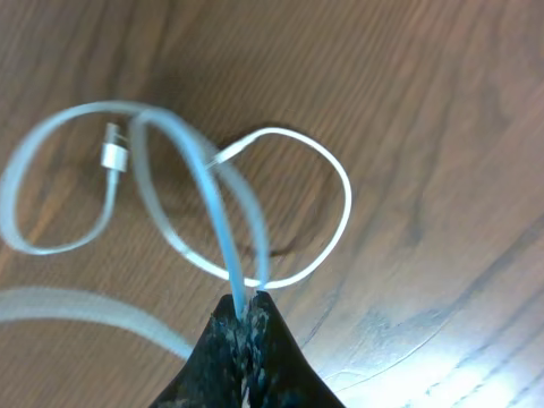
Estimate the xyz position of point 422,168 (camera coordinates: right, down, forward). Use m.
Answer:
(0.079, -0.019, 0.202)

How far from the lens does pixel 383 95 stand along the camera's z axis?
0.204 metres

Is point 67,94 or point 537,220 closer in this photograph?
point 537,220

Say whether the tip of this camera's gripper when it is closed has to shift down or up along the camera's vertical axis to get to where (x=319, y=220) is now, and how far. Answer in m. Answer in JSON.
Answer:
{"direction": "up", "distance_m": 0.026}

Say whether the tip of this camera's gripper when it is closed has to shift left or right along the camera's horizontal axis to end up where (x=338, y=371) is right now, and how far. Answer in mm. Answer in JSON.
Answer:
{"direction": "right", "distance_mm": 44}

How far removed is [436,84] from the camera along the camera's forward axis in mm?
203

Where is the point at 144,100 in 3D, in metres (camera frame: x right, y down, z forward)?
(-0.077, -0.062, 0.214)

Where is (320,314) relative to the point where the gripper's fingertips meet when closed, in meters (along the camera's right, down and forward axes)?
(0.035, 0.025, 0.108)

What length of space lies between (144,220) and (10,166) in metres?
0.097

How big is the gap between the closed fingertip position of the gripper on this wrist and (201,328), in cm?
12.2

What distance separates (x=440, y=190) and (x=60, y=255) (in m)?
0.221

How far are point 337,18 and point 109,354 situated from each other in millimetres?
234

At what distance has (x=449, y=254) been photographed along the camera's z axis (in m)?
0.199

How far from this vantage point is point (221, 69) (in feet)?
0.693

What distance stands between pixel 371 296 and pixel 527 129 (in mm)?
117

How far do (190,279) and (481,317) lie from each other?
0.505 feet

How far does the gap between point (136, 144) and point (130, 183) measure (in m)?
0.023

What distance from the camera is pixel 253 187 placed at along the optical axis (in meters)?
0.208

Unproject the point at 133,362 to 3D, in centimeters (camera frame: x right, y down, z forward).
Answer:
(-8.2, 9.3, 20.9)

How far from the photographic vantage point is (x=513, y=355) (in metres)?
0.195

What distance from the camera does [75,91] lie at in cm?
21.7

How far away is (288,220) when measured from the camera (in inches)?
8.10

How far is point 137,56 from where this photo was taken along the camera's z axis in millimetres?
215
